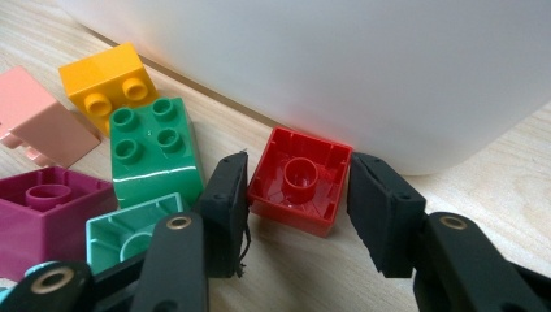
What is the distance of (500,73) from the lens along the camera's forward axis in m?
0.061

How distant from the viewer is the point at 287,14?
0.247ft

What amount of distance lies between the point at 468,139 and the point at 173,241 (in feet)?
0.287

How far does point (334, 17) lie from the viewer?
0.069 meters

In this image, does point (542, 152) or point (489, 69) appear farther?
point (542, 152)

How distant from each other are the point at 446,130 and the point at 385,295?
63mm

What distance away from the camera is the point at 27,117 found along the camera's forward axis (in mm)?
105

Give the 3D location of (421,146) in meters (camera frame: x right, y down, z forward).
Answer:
(0.048, -0.003, 0.092)

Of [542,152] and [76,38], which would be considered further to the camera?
[76,38]

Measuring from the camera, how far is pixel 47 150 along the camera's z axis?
0.383 ft

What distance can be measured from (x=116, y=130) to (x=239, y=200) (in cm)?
7.0

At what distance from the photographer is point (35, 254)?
0.090 m

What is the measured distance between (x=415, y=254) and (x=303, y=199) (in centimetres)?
3.5

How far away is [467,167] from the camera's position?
5.02 inches

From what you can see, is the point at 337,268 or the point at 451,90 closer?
the point at 451,90

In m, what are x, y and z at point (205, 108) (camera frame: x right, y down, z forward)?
(-0.035, -0.024, 0.145)

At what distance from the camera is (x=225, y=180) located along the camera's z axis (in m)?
0.080

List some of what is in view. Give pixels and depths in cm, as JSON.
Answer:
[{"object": "white bin", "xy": [324, 64], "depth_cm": 8.3}, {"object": "red brick", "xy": [300, 178], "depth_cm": 9.7}]
